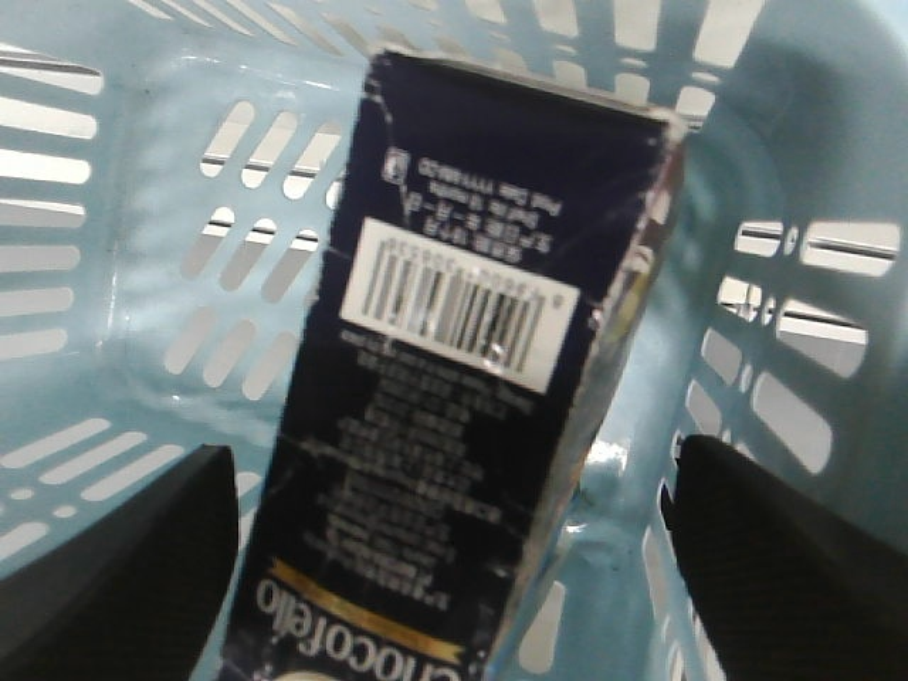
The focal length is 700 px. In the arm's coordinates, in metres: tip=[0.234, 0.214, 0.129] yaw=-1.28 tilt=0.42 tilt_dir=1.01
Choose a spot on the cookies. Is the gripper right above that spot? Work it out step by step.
Cookies: at (468, 382)
Going straight down, the gripper lands at: (454, 491)
Gap right in the image ≈ 0.007 m
Gap up in the image ≈ 0.022 m
Image right, in the arm's axes = (cos(yaw), sin(yaw)) = (cos(-1.28), sin(-1.28)) = (0.287, -0.958)
Image up, in the arm's axes = (-sin(yaw), cos(yaw)) = (0.958, 0.287)
Move = gap right × image right + gap up × image up = 0.007 × (0.287, -0.958) + 0.022 × (0.958, 0.287) = (0.023, 0.000) m
New position = tip + move = (0.234, 0.214) + (0.023, 0.000) = (0.257, 0.214) m
Length of the move = √(0.023² + 0.000²) = 0.023 m
Lined up (within 0.02 m)? 0.023 ≥ 0.02, so no
